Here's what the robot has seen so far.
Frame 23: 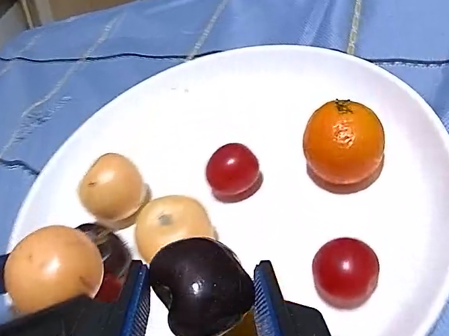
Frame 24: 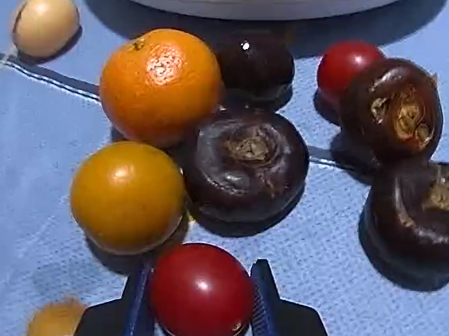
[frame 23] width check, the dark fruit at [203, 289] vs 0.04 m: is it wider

Nope.

